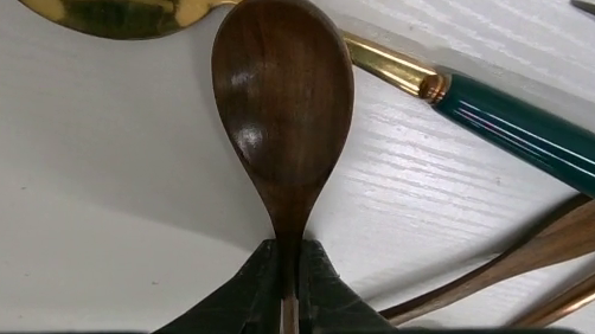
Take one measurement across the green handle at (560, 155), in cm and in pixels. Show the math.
Actual size ≈ 1.4 cm
Edge pixels: (551, 174), (576, 125)
Size in the image = √((576 - 551)² + (174 - 125)²) = 55 px
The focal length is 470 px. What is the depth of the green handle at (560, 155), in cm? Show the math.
Depth = focal length · actual size / size in the image = 470 · 1.4 / 55 = 12.0 cm
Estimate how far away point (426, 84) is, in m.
0.113
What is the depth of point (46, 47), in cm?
10.7
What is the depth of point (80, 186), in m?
0.130
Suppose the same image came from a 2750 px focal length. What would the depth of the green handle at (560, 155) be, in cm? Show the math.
Depth = focal length · actual size / size in the image = 2750 · 1.4 / 55 = 70.0 cm
